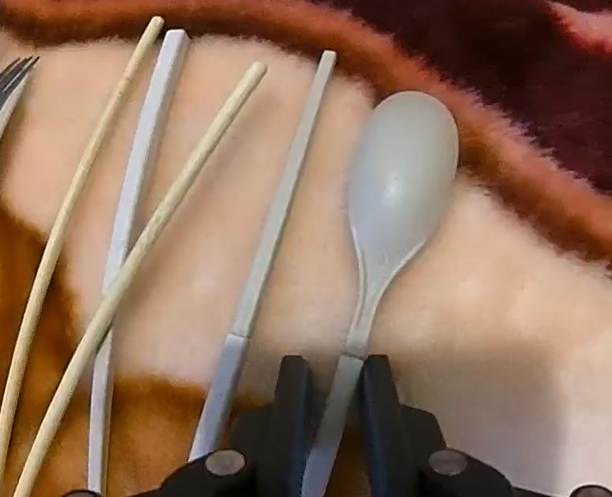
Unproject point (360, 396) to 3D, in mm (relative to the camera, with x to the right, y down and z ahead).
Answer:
(13, 36, 114)

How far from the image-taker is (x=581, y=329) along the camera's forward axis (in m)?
0.118

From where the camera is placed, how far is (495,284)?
12.4 cm

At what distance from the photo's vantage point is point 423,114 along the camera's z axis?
130mm

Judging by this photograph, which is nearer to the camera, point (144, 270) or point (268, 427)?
point (268, 427)

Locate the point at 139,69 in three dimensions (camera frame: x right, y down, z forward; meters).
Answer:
(-0.057, -0.060, 0.149)

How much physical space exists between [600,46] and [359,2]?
0.085 metres

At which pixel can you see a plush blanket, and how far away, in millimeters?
[566,333], 118 millimeters

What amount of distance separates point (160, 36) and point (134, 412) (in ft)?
0.400

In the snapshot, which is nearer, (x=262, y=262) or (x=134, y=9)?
(x=262, y=262)

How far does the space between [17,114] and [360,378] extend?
0.489ft

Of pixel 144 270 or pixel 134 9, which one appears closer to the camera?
pixel 144 270

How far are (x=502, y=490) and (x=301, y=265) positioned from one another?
0.080 meters

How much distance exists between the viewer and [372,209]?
0.411ft

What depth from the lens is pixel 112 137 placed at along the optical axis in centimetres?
14.4

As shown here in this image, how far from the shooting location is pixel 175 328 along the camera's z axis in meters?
0.129

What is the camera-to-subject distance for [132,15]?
15.6 centimetres

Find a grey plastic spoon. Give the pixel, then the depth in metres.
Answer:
[400, 167], 0.126 metres

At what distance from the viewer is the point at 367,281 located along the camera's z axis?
12.3 centimetres
